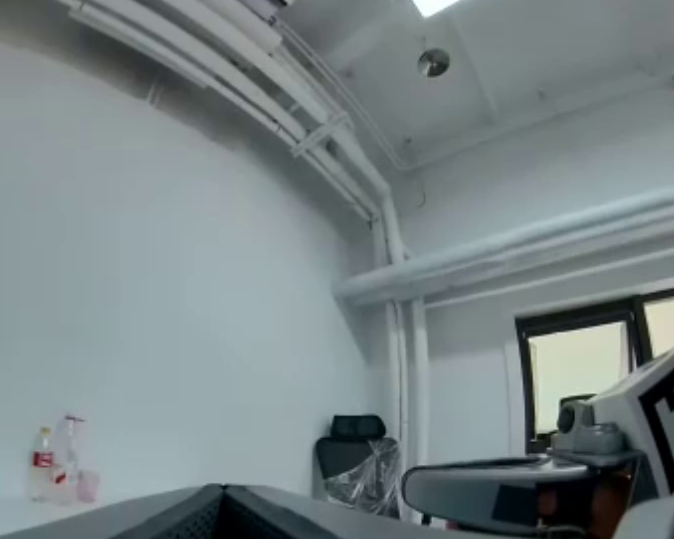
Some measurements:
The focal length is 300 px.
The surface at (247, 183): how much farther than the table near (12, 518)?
Approximately 1.72 meters.
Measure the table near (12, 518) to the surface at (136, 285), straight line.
Approximately 0.97 meters.
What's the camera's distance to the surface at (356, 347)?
The surface at (356, 347) sits about 2.63 meters away.
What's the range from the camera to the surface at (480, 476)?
Looks like 0.14 meters.
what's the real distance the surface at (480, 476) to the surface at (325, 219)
~2.76 meters
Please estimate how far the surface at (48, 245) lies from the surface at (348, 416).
Approximately 2.01 meters.
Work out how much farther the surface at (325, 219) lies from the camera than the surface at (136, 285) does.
by 1.79 meters
